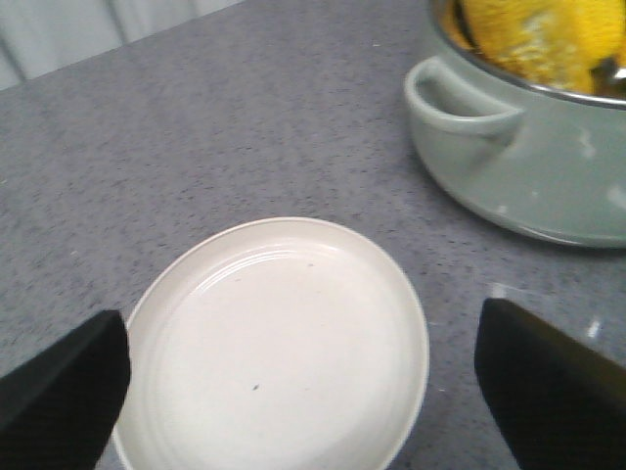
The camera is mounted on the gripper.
According to the wrist camera, the corn near 549,41 sits relative to the claw's center line at 0.061 meters up.
Along the gripper's pointing direction, the white plate lies ahead of the fingertips by 0.165 meters.
For the TCP to aim directly at the white plate, the required in-plane correction is 0.013 meters left and 0.124 meters down.
The axial distance from the jaws to the corn near 549,41 is 0.181 meters.
With respect to the gripper tips, the lateral displacement of the corn near 549,41 is 0.138 meters right.
